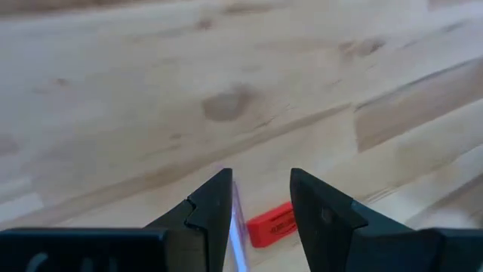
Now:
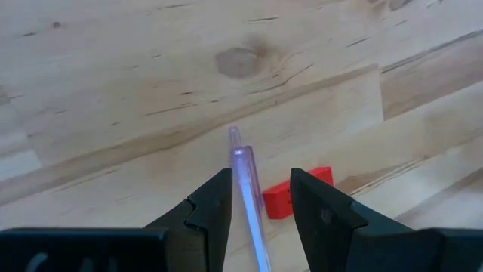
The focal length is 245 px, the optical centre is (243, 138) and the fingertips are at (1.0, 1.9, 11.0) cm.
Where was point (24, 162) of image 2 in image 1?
[28, 204]
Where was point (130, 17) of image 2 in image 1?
[127, 71]
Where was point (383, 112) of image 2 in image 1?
[357, 146]
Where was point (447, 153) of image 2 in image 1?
[418, 180]
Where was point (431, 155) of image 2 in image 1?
[403, 182]
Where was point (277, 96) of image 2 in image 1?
[260, 135]
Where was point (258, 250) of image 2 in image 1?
out of view
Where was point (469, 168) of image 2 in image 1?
[442, 191]
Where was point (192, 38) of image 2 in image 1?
[183, 87]
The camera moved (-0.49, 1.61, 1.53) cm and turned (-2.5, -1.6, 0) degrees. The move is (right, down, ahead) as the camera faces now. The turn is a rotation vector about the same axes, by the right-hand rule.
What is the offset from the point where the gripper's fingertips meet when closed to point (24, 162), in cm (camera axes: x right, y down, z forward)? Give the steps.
Same point in image 1: (28, 204)
Lens distortion: small
Corrected for the turn = (28, 204) rotated by (2.5, 1.6, 0) degrees = (42, 191)
Shift in y = 191 - 162 = 29 px
Pixels from centre = 191 - 138 = 53 px
Depth = (focal length × move down - pixels from centre × move ahead) / shift = (245 × 1.61 - 53 × 1.53) / 29 = (394.45 - 81.09) / 29 = 313.36 / 29 = 10.8 cm
Right of the camera ≈ -9.8 cm
Down from the camera ≈ 1.1 cm
Offset = (right, down, depth) - fingertips = (-9.8, 1.1, 10.8) - (1.0, 1.9, 11.0) = (-10.8, -0.8, -0.2) cm
Between the fingers? no
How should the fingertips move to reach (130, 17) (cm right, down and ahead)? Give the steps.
Same point in image 1: (127, 71)
Lens distortion: small
Corrected for the turn = (127, 71) rotated by (2.5, 1.6, 0) degrees = (134, 60)
Shift in y = 60 - 17 = 43 px
Pixels from centre = 60 - 138 = -78 px
Depth = (focal length × move down - pixels from centre × move ahead) / shift = (245 × 1.61 - (-78) × 1.53) / 43 = (394.45 - (-119.34)) / 43 = 513.79 / 43 = 11.9 cm
Right of the camera ≈ -5.6 cm
Down from the camera ≈ -6.0 cm
Offset = (right, down, depth) - fingertips = (-5.6, -6.0, 11.9) - (1.0, 1.9, 11.0) = (-6.6, -7.9, 0.9) cm
Between the fingers? no
